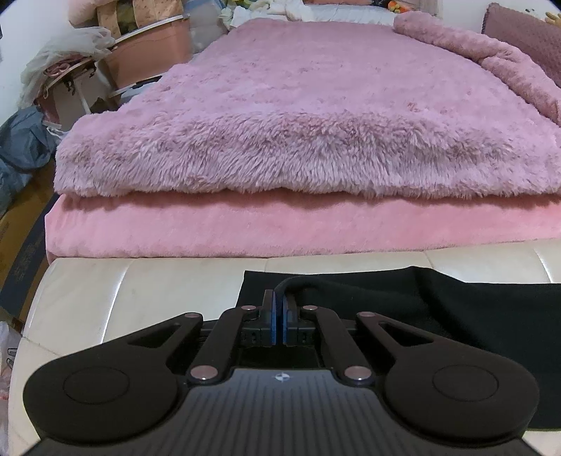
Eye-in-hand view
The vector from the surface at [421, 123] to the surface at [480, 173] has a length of 113 mm.
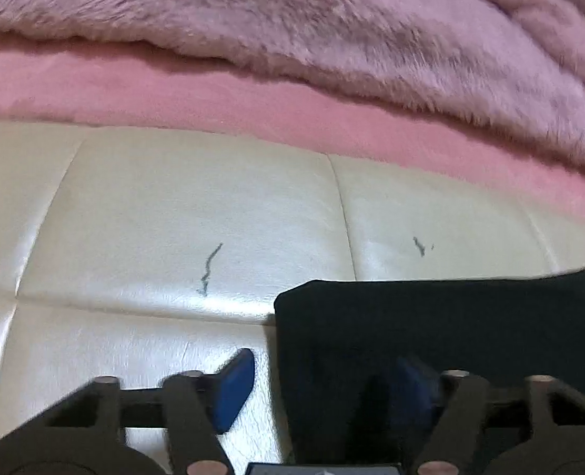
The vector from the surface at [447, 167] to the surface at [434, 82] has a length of 85 mm.
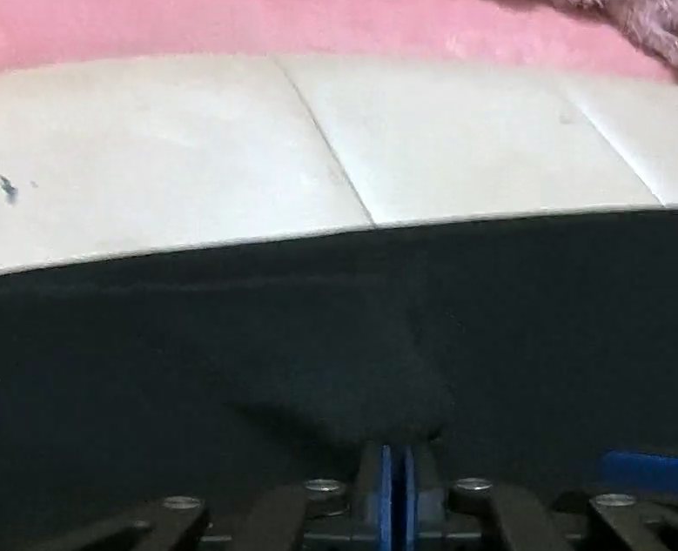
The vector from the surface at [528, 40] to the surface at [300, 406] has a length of 367 mm.
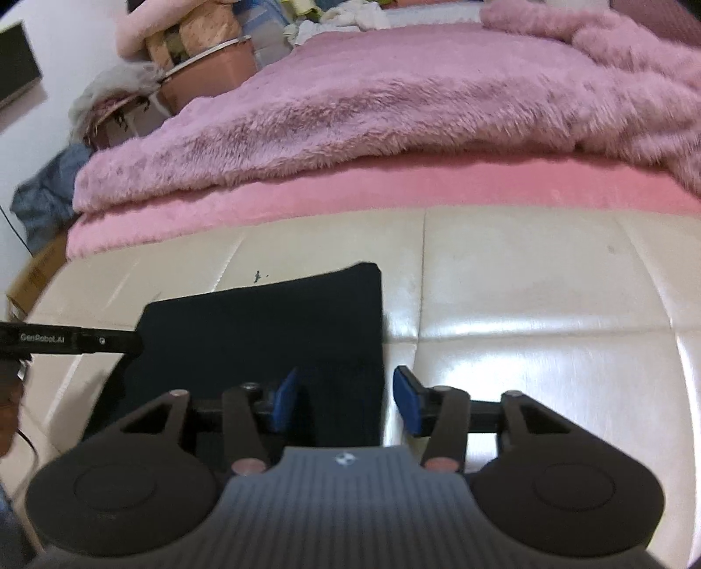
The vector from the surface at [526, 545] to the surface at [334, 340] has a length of 158 mm.
